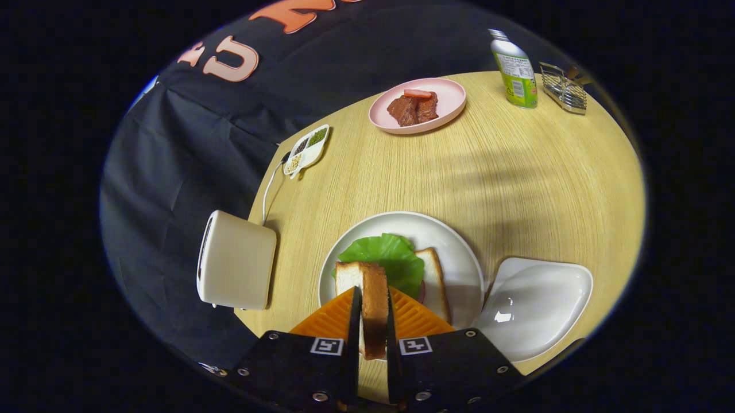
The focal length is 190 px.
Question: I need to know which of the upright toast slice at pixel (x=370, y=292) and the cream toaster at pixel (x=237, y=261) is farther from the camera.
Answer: The cream toaster

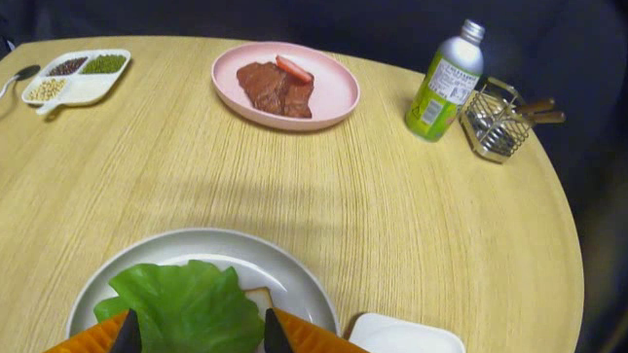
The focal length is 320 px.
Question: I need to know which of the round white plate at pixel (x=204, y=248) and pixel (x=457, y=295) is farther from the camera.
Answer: Pixel (x=457, y=295)

